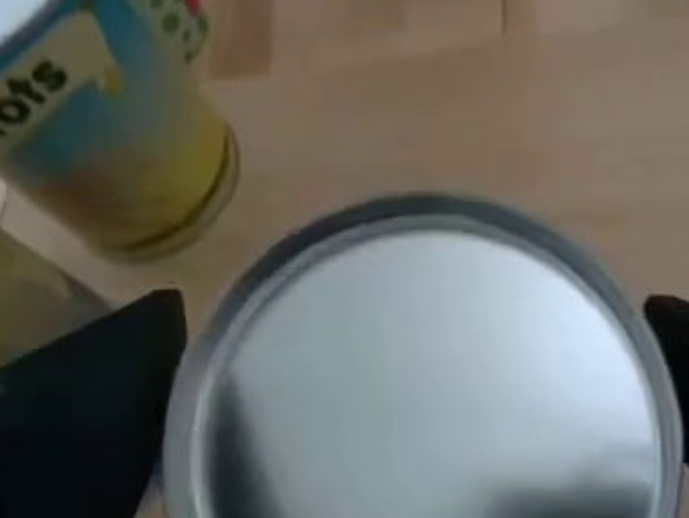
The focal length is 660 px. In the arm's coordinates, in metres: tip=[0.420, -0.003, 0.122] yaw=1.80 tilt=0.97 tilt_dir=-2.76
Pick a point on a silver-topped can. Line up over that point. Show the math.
Silver-topped can: at (425, 392)
Going straight down, the gripper lands at: (430, 331)
Gap right in the picture: about -0.001 m
Gap up in the picture: about -0.013 m
Picture right, in the arm's axes = (cos(yaw), sin(yaw)) = (cos(1.80), sin(1.80)) = (-0.227, 0.974)
Picture up, in the arm's axes = (-sin(yaw), cos(yaw)) = (-0.974, -0.227)
Move = gap right * picture right + gap up * picture up = -0.001 * (-0.227, 0.974) + (-0.013) * (-0.974, -0.227) = (0.013, 0.002) m
Target = tip + move = (0.420, -0.003) + (0.013, 0.002) = (0.433, -0.001) m
Distance to move = sqrt(0.013^2 + 0.002^2) = 0.013 m
Already lined up (within 0.02 m)? 0.013 < 0.02, so yes
